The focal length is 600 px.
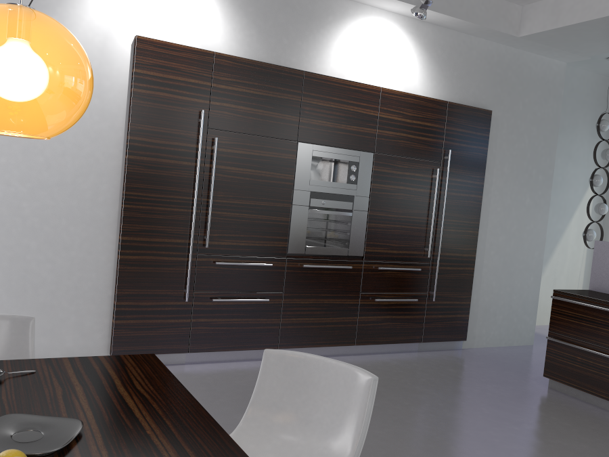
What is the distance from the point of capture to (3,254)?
13.8ft

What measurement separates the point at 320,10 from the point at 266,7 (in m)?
0.51

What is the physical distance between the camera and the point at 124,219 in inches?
177

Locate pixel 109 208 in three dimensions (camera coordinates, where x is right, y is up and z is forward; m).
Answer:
(-1.46, 0.15, 4.50)

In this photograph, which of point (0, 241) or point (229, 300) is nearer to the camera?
point (0, 241)

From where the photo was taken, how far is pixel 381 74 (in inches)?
218

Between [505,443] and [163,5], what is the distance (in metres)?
3.92

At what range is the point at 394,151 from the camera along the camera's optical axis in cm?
560

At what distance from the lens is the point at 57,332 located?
440cm

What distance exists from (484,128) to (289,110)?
2226 millimetres

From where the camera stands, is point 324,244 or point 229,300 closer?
point 229,300

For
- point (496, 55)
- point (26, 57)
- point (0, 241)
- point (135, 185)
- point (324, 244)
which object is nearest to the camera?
point (26, 57)

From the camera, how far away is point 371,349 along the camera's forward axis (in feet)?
18.9

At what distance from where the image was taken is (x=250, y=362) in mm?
5085

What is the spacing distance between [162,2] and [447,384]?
149 inches

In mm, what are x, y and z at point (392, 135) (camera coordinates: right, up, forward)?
(815, 868, 5569)

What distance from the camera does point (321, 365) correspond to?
2.40 m

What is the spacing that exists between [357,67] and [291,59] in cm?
66

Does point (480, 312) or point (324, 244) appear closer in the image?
point (324, 244)

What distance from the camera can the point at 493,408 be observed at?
14.7 feet

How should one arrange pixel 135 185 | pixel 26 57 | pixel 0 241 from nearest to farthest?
pixel 26 57
pixel 0 241
pixel 135 185

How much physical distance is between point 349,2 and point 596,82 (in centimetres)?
466

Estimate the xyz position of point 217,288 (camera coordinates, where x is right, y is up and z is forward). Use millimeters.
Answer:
(-708, -491, 4898)
